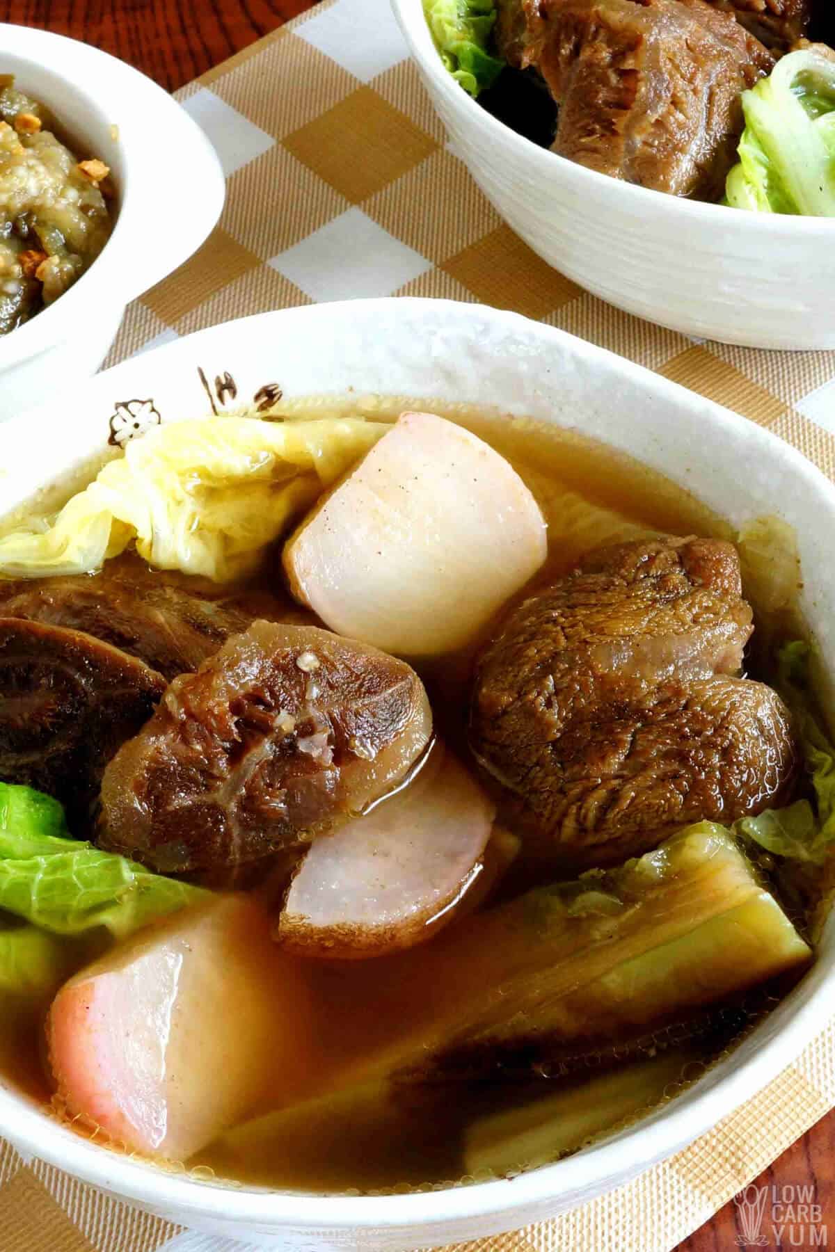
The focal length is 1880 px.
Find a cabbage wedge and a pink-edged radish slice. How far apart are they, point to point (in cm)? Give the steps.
Cabbage wedge: pixel (557, 973), depth ≈ 32.7 cm
Pink-edged radish slice: pixel (181, 1032), depth ≈ 32.6 cm
Gap across the image ≈ 6.6 cm
Depth gap = 32.7 − 32.6 = 0.1 cm
Total distance = √(gap across the image² + depth gap²) = √(6.6² + 0.1²) = 6.6 cm
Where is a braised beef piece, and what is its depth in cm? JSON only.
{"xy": [630, 704], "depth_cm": 34.2}
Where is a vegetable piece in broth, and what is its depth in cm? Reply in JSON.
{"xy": [419, 541], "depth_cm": 37.5}
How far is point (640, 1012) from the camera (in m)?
0.322
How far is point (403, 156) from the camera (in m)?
0.493
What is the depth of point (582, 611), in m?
0.356
